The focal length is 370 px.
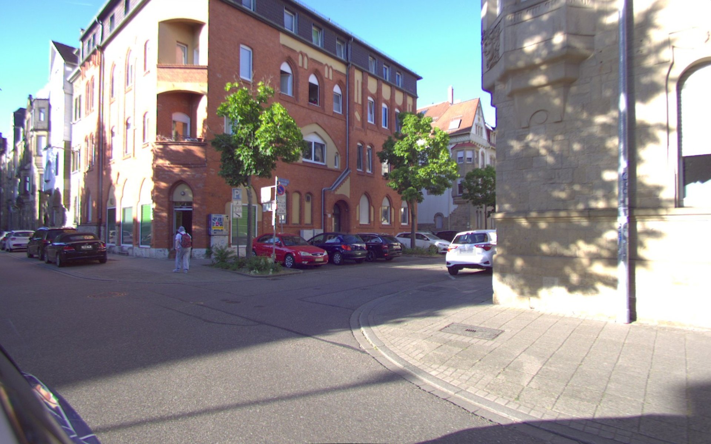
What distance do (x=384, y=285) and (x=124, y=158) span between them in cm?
1830

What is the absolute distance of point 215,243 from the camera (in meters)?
18.3

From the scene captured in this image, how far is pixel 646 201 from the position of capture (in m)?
5.64

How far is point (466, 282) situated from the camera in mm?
10848

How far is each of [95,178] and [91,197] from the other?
1.47 metres

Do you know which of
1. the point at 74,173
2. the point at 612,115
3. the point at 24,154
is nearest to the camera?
the point at 612,115

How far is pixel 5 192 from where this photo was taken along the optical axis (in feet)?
193

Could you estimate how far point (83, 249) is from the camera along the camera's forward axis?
15418 mm

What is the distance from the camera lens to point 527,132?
6792 mm

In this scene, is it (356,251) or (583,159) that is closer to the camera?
(583,159)

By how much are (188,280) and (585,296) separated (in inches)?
441

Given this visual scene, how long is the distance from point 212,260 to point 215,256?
0.68 feet

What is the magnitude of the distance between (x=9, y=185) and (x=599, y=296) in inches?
2678

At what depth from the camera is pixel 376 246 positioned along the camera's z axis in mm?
18898

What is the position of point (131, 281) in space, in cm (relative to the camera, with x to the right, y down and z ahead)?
(-699, 187, 1181)

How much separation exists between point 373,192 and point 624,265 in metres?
22.7

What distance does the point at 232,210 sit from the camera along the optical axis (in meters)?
16.2

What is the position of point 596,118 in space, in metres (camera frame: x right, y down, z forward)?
(4.06, -1.64, 6.10)

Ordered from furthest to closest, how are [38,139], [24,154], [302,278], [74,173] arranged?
[24,154], [38,139], [74,173], [302,278]

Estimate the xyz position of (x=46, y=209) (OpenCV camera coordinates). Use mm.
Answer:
(-29323, -1000, 35758)

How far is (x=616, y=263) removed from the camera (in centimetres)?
580

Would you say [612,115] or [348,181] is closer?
[612,115]

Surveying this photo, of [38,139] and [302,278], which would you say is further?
[38,139]
